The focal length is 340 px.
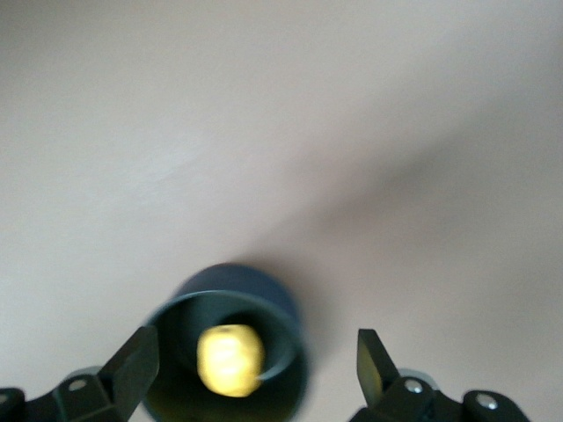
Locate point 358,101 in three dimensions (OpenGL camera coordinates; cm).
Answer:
(7.5, 11.1, -33.9)

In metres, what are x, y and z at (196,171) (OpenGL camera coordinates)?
(-0.092, 0.043, -0.358)

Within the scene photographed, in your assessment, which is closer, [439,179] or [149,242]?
[439,179]

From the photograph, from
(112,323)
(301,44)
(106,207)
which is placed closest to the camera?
(301,44)

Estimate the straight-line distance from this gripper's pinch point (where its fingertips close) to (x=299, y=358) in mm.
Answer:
198

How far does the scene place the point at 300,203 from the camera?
36.0 cm

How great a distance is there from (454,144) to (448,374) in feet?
0.855

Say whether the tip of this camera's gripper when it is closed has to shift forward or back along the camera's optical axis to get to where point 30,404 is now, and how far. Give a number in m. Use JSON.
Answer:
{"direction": "back", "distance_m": 0.060}

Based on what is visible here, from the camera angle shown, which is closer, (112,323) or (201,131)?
(201,131)

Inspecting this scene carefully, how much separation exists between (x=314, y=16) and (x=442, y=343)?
37.4cm

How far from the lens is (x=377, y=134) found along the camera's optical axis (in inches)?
13.55

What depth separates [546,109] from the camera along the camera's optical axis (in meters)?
0.333

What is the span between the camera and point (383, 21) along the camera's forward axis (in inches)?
12.77

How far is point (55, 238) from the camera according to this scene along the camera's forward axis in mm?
377

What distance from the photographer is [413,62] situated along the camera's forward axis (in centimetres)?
33.0

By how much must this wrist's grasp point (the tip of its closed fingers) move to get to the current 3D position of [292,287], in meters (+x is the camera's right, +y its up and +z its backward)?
(0.021, -0.024, -0.214)

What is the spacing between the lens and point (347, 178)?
353 mm

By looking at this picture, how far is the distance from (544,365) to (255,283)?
34.2 cm

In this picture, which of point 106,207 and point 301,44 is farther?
point 106,207

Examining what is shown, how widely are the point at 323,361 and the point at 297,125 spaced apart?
268mm

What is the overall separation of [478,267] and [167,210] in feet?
1.123

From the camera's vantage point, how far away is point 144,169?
359 millimetres

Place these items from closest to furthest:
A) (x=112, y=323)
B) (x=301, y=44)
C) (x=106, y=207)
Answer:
1. (x=301, y=44)
2. (x=106, y=207)
3. (x=112, y=323)

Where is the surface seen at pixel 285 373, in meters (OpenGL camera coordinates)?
(0.002, -0.172, -0.362)

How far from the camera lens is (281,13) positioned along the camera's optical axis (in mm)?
326

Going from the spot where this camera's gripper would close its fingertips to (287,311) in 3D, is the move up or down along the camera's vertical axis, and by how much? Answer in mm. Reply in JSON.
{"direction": "down", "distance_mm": 35}
